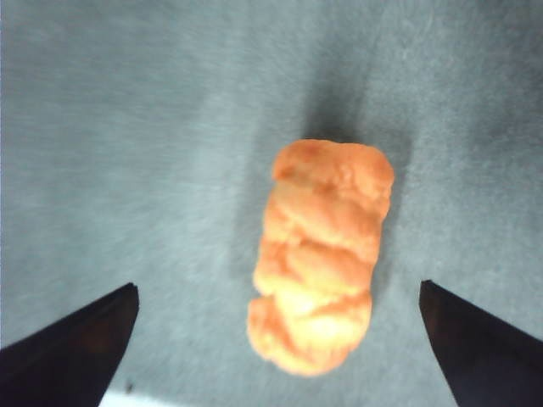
Report the depth value at the bread at (317, 255). Round it. Reply in plain English.

I'd estimate 16 centimetres.

Say whether the spot at (266, 24) is located less than 10 centimetres from the camera that shot this.

Nope.

What is the depth value of the spot at (30, 311)? Round it. Reply in plain English.

Depth: 26 centimetres.

